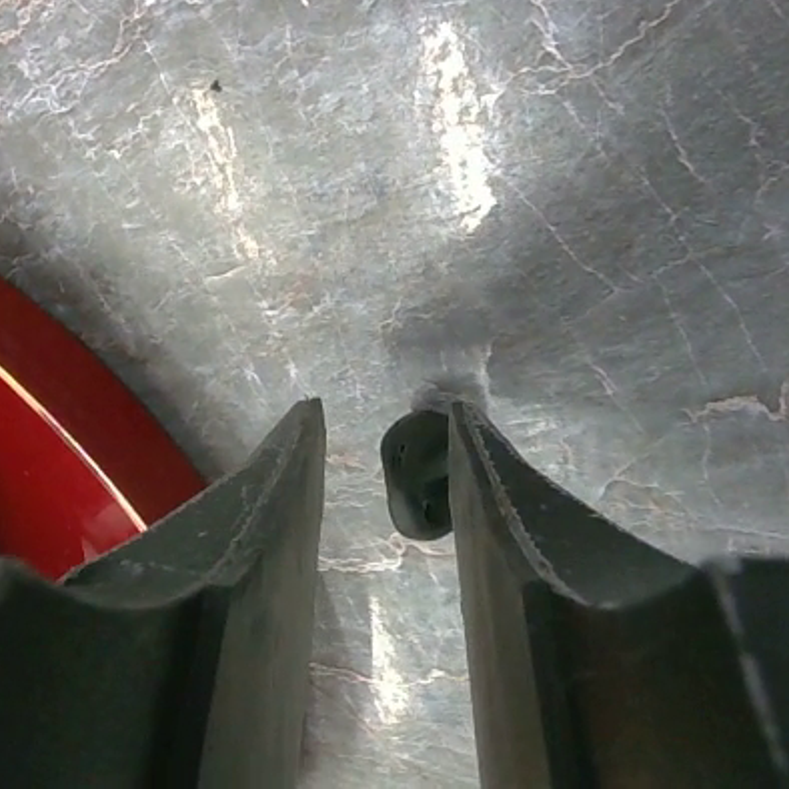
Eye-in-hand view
the red plate seen at column 51, row 463 left/right from fingers (inches) = left 4
the red plate seen at column 51, row 463 depth (inches) = 9
